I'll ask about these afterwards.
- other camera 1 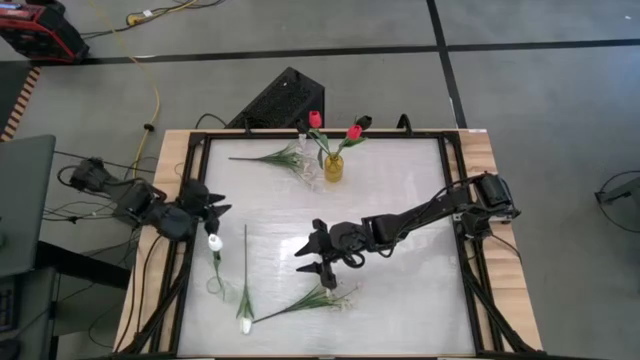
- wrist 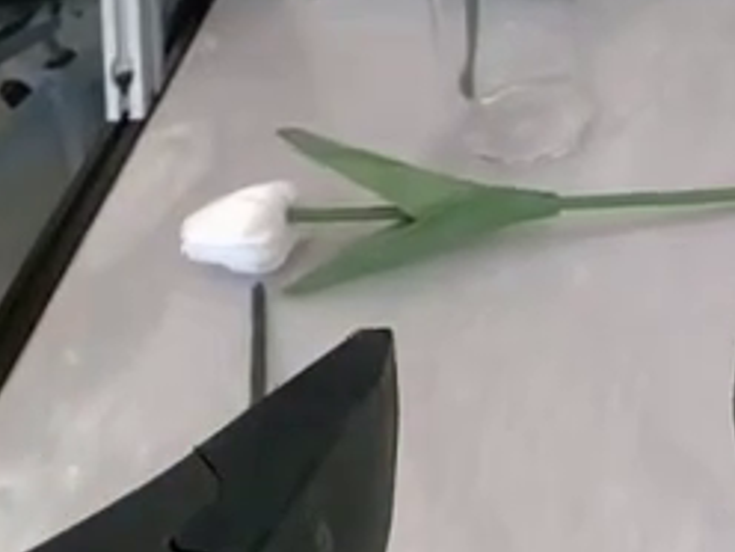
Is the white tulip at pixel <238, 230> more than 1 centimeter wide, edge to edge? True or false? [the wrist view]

True

